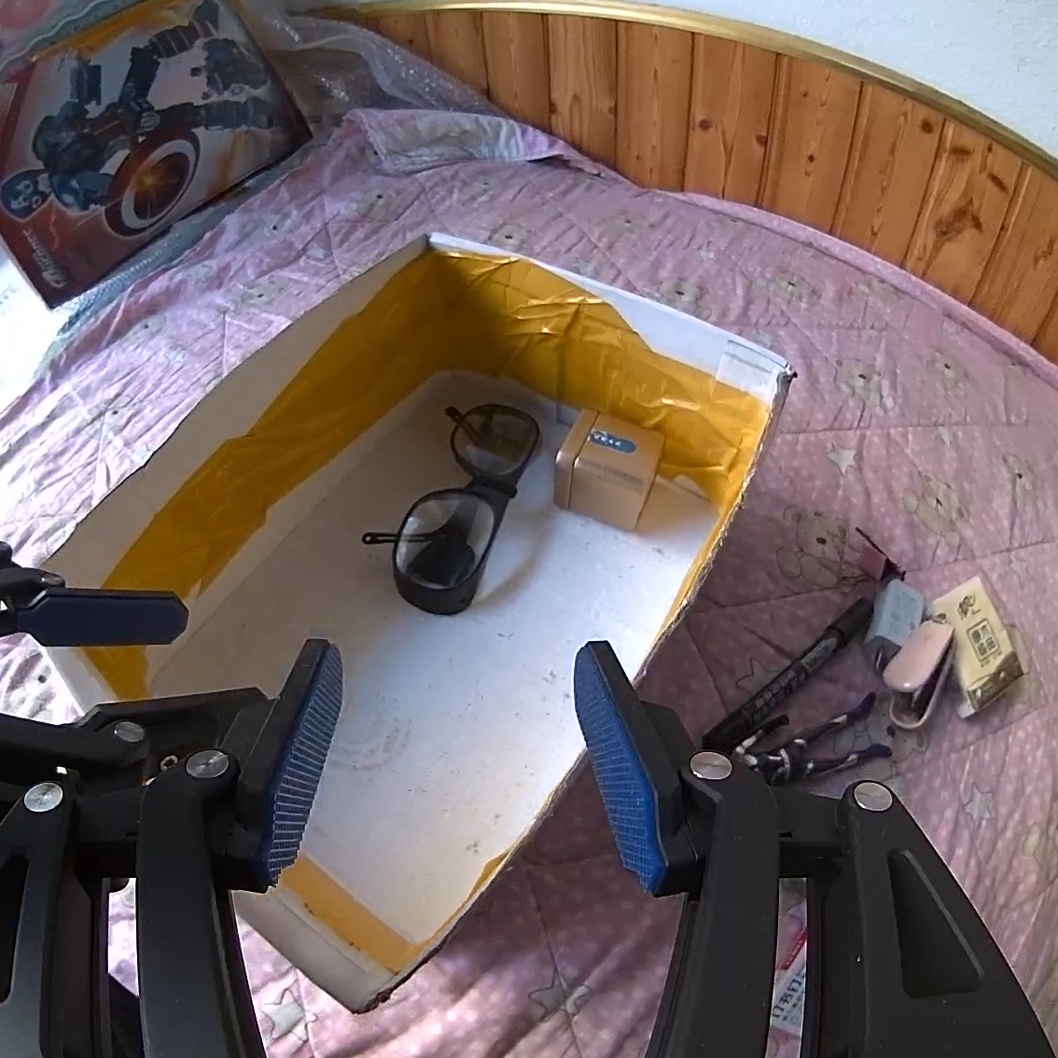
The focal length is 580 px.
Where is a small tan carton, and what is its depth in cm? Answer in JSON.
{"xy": [608, 470], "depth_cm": 29.7}
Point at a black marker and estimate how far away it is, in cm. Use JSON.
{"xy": [804, 666], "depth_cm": 25.3}
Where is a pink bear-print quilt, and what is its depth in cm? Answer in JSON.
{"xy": [925, 410], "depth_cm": 35.3}
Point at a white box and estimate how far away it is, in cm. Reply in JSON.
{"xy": [160, 484], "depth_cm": 25.7}
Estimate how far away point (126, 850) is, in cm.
6.3
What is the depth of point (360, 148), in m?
0.638
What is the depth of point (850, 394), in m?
0.371
